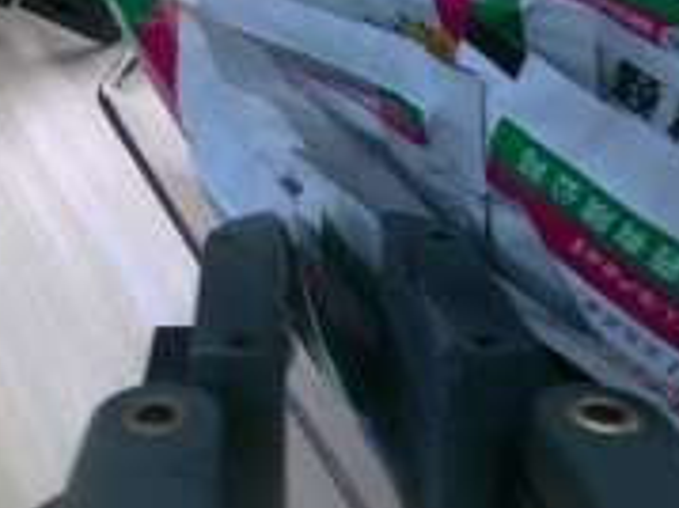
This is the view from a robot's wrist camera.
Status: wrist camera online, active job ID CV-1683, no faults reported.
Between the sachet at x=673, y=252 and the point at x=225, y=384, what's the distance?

57 millimeters.

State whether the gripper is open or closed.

It's partly open.

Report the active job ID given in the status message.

The active job ID is CV-1683.

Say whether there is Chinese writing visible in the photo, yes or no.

Yes, there is.

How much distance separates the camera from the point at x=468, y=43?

109 millimeters.

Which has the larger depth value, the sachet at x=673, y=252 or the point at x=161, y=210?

The point at x=161, y=210.

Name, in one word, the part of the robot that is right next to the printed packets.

Gripper

